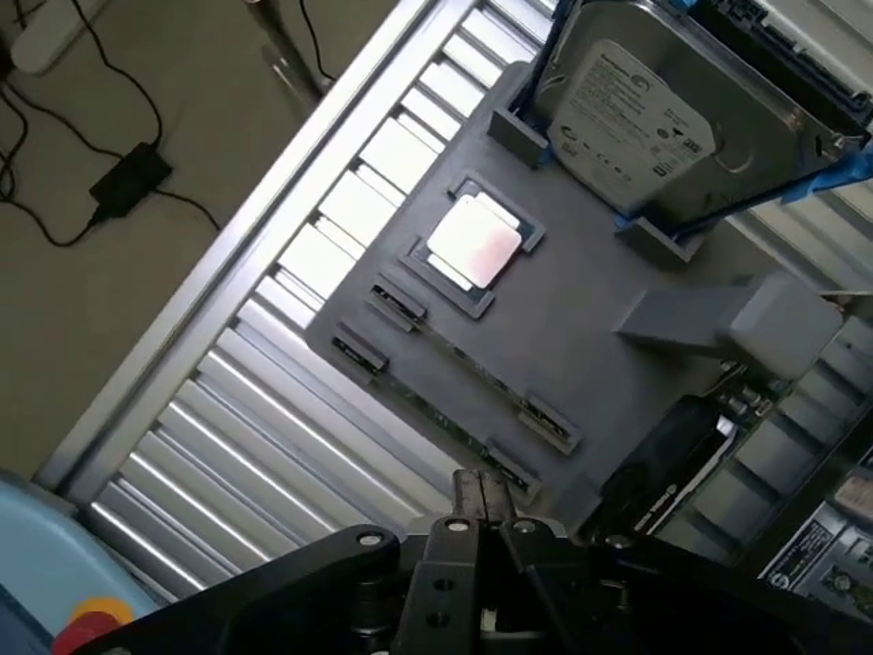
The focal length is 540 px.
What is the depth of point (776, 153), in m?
0.18
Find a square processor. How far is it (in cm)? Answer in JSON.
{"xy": [471, 239], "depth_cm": 29.6}
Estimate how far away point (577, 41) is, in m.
0.20
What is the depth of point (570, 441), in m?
0.29
